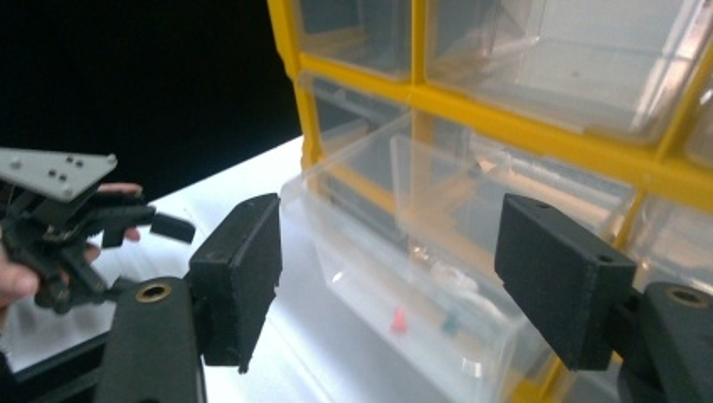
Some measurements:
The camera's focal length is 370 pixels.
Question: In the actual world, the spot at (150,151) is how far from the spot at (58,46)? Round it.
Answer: approx 33 cm

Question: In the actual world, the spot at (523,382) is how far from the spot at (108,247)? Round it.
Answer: approx 38 cm

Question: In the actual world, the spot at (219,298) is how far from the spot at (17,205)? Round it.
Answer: approx 31 cm

